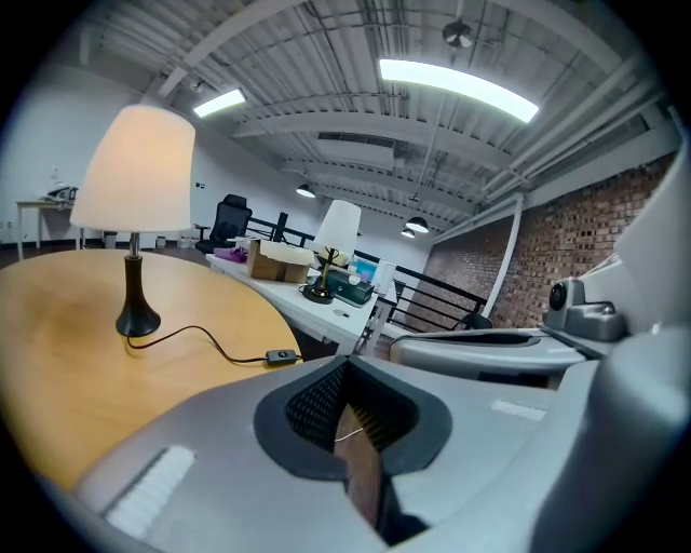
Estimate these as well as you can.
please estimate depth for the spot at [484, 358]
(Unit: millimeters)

61

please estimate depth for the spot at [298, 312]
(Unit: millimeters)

520

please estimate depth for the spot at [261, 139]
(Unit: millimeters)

3179

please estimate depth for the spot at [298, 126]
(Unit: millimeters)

2123

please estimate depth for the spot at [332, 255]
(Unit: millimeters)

624

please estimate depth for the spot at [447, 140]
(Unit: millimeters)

1564

